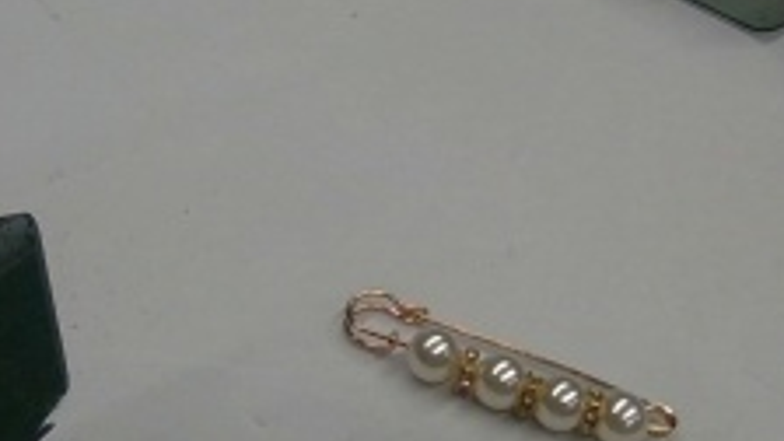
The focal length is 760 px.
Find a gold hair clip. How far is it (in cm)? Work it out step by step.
Pixel: (516, 383)
Edges: (344, 312), (652, 437)
Size in pixels = √((652 - 344)² + (437 - 312)²) = 332 px
Physical size ≈ 7.2 cm
Depth = focal length · physical size / size in pixels = 760 · 7.2 / 332 = 16.5 cm
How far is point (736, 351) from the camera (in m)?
0.181
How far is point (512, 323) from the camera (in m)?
0.181
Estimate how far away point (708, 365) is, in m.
0.177
